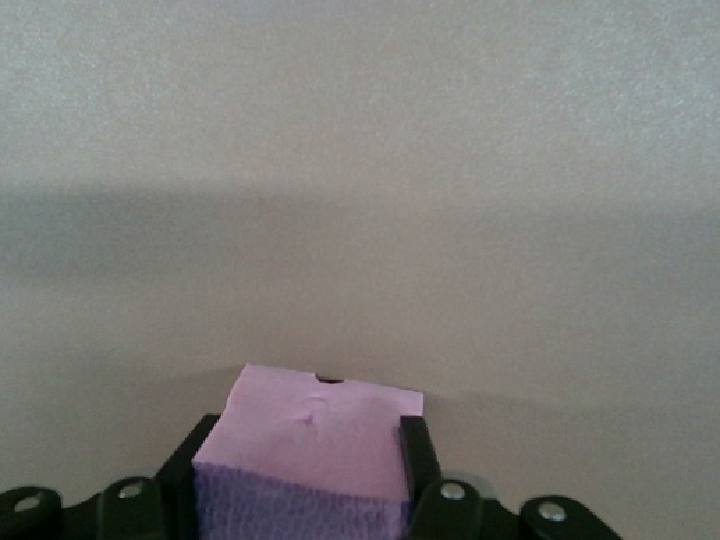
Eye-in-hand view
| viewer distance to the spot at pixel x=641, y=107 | 159 millimeters |
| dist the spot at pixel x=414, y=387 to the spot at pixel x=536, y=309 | 47 millimeters |
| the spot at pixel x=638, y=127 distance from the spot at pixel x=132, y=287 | 166 millimeters |
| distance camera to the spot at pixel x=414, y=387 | 180 millimeters |
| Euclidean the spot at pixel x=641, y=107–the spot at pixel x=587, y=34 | 27 millimeters |
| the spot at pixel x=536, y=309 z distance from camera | 173 millimeters |
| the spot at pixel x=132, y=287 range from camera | 177 millimeters |
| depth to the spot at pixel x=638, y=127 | 160 millimeters |
